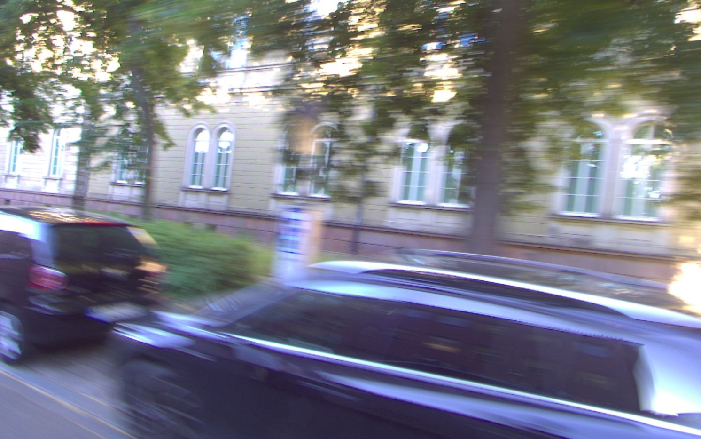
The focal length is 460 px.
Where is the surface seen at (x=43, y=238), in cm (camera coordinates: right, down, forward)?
(-298, 17, 438)

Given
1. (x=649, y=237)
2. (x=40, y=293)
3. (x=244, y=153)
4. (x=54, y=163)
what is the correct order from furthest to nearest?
(x=54, y=163), (x=244, y=153), (x=649, y=237), (x=40, y=293)

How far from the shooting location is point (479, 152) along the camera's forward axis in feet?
20.9

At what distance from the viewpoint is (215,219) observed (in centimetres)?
2426

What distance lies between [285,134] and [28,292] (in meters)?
4.37

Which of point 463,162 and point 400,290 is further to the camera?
point 463,162

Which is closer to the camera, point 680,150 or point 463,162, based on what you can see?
point 680,150

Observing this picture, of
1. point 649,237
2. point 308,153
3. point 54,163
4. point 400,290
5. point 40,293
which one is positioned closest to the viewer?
point 400,290

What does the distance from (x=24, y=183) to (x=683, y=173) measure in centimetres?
3730

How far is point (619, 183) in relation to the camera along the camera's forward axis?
16.3 m

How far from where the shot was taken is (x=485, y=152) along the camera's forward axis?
6.32 meters

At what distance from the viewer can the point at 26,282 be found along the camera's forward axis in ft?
13.8

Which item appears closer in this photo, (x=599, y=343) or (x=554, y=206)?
(x=599, y=343)

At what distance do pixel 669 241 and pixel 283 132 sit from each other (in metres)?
14.0

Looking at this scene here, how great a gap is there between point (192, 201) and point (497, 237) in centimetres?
2180

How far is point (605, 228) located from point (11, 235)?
16.8 metres

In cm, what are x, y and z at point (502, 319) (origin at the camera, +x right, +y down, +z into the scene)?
(73, 47, 225)

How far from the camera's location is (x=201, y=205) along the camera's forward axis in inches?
975

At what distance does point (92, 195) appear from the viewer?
29234 millimetres

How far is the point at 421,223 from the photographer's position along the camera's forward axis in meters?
19.2

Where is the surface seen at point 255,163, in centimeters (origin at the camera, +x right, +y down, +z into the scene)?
(-482, -272, 2348)

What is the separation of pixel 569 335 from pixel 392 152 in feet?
27.7

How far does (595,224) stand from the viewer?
1641 centimetres
